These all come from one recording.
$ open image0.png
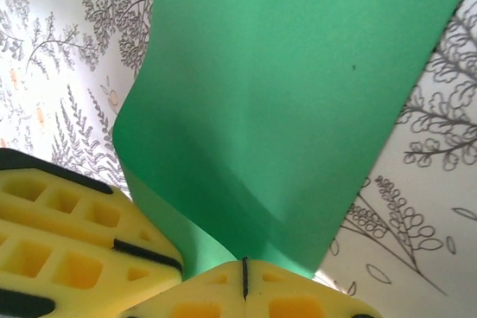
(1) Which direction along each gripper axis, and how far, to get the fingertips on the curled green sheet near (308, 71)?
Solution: right by 0.016 metres, up by 0.054 metres, forward by 0.015 metres
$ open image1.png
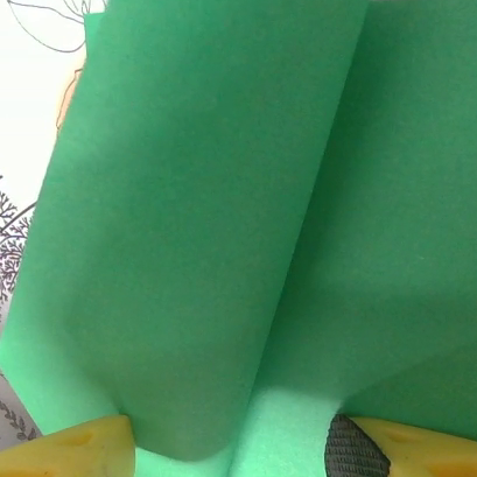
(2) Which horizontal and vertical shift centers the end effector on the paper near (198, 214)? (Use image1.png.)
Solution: left by 0.007 metres, up by 0.047 metres
